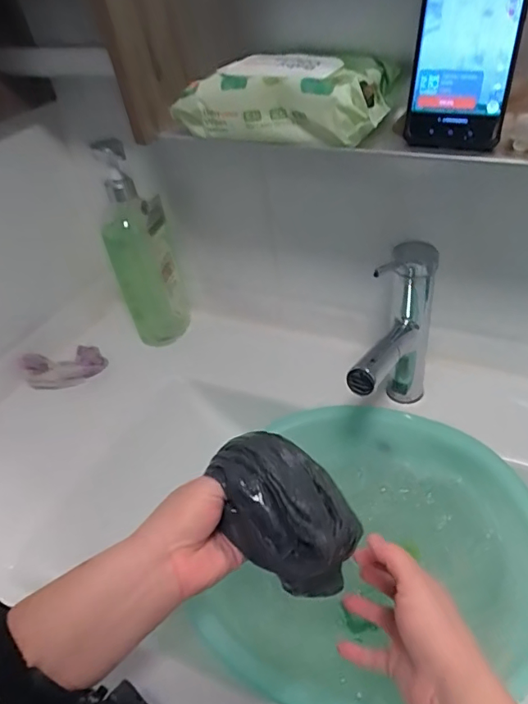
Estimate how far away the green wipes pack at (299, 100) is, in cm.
46.4
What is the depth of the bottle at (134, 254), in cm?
70.8
